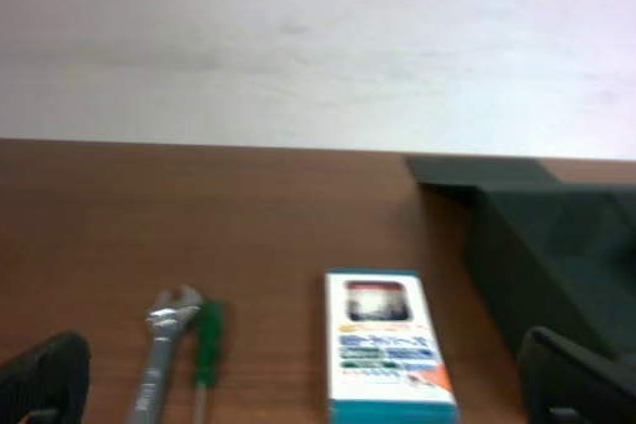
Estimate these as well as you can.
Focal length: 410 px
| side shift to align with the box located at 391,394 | Right: 1.8 inches |
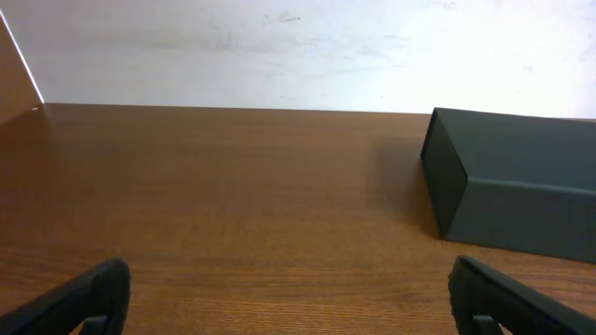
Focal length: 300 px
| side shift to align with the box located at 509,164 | Right: 8.2 inches |
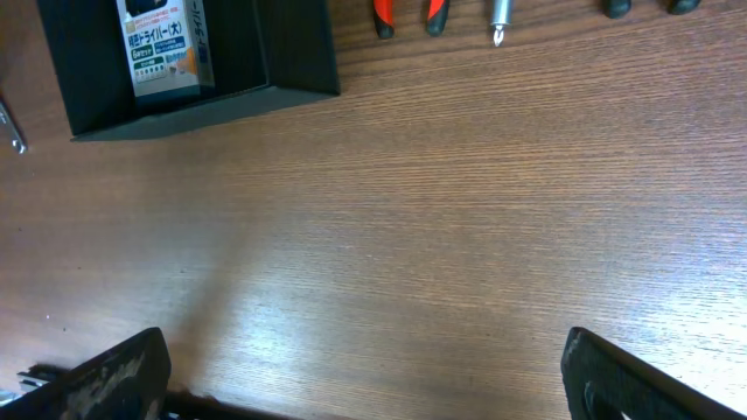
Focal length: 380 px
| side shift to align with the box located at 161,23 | Left: 6.8 inches |
